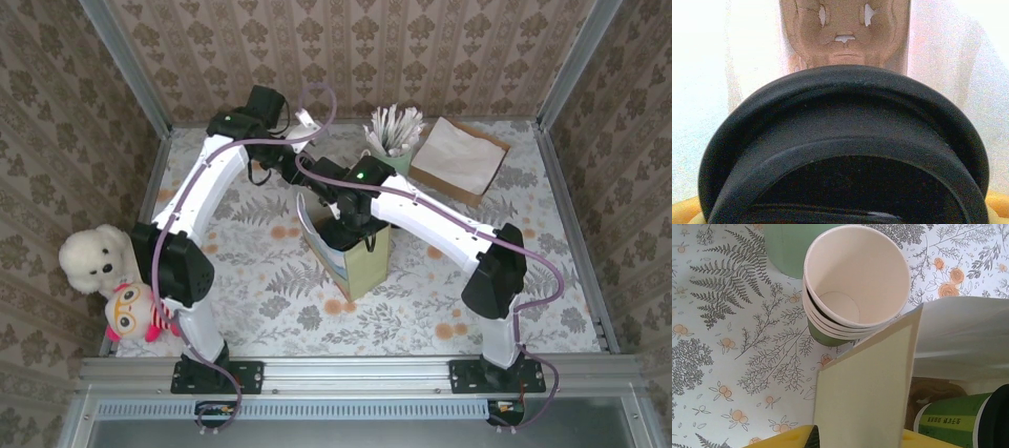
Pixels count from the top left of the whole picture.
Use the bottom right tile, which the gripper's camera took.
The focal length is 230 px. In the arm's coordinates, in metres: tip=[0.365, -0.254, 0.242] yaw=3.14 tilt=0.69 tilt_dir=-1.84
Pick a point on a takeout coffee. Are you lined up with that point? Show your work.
Takeout coffee: pixel (951, 419)
Where the gripper would land if lowered straight down: (812, 412)
Gap right in the picture ≈ 0.103 m
Gap up in the picture ≈ -0.002 m
Picture right, in the arm's axes = (cos(yaw), sin(yaw)) = (cos(3.14), sin(3.14)) = (-1.000, 0.002)
Picture up, in the arm's axes = (-sin(yaw), cos(yaw)) = (-0.002, -1.000)
Move = gap right × picture right + gap up × picture up = 0.103 × (-1.000, 0.002) + (-0.002) × (-0.002, -1.000) = (-0.103, 0.002) m
Target = tip + move = (0.365, -0.254) + (-0.103, 0.002) = (0.262, -0.252) m
Distance to move = √((-0.103)² + 0.002²) = 0.103 m
Lined up (within 0.02 m)? 0.103 ≥ 0.02, so no
